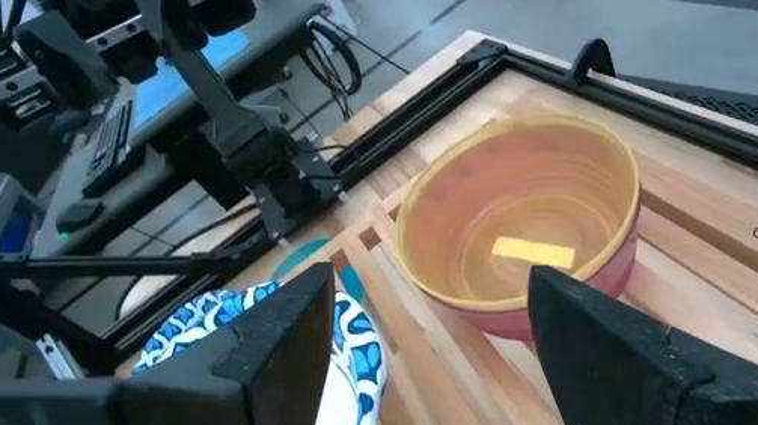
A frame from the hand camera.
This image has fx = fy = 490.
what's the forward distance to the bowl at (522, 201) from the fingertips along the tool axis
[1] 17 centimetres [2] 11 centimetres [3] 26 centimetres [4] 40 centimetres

1

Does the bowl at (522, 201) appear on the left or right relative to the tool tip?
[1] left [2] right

2

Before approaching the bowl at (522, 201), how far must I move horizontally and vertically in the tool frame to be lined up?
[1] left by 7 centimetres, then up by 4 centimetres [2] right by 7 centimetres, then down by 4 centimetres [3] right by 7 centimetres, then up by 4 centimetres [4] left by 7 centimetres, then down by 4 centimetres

2

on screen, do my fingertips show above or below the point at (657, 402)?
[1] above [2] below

1

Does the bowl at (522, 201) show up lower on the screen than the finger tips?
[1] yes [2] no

2

